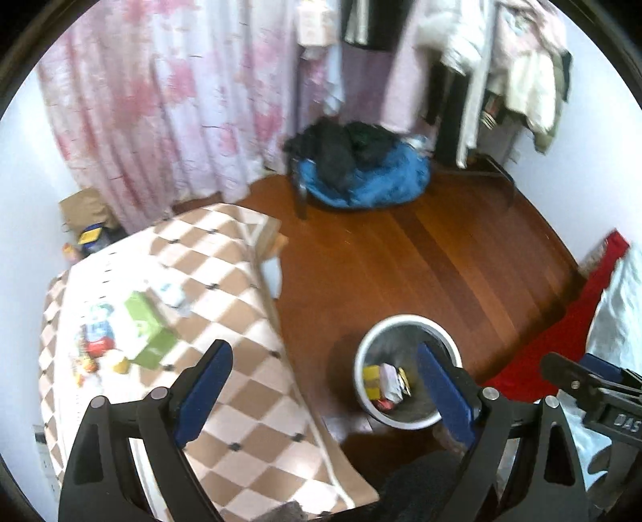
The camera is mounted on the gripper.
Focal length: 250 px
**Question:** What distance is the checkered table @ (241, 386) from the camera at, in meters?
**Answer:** Approx. 0.275 m

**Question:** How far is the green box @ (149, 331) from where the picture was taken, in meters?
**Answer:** Approx. 0.247 m

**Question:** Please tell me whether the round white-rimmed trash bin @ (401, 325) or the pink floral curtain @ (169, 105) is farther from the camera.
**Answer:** The pink floral curtain

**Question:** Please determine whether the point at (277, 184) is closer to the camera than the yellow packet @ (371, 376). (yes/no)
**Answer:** No

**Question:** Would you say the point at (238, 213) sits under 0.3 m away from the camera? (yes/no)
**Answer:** No

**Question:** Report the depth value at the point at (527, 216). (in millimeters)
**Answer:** Approx. 1182 mm

